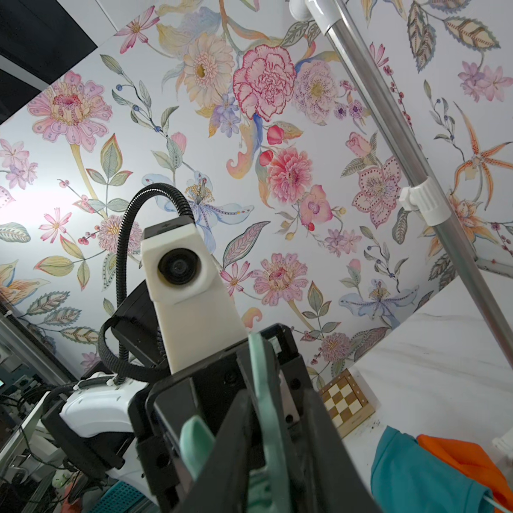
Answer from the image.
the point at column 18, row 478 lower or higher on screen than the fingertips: Lower
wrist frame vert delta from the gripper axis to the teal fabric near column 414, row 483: Down 320 millimetres
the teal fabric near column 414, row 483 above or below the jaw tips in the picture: Below
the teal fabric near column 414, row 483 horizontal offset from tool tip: Right 172 millimetres
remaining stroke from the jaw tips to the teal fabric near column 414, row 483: 136 millimetres
